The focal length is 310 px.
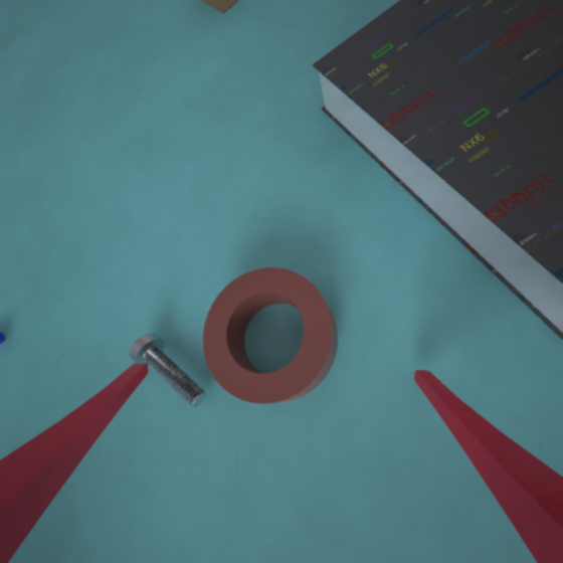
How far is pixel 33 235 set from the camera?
20.9cm

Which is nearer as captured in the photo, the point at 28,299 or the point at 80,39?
the point at 28,299

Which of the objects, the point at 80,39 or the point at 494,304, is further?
the point at 80,39

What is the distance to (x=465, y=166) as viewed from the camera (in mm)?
112

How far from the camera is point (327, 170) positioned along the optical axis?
16.0 centimetres

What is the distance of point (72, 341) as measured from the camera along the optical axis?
0.171 meters

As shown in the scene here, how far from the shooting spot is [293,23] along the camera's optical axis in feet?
0.669

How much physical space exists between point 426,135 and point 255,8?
0.605 ft

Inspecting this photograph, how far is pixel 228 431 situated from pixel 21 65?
383 millimetres

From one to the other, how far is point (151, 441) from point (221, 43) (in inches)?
9.89

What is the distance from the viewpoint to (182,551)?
4.81 inches

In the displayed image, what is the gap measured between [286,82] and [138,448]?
0.694 ft

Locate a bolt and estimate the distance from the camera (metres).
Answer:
(166, 368), 0.137 metres

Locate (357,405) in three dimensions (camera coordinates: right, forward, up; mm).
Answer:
(29, 121, -48)

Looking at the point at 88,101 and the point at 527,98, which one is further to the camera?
the point at 88,101

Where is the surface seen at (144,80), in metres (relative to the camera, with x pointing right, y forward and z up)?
(-0.101, 0.230, 0.148)

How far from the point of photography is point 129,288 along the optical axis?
172 millimetres

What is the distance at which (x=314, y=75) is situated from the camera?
0.184 m
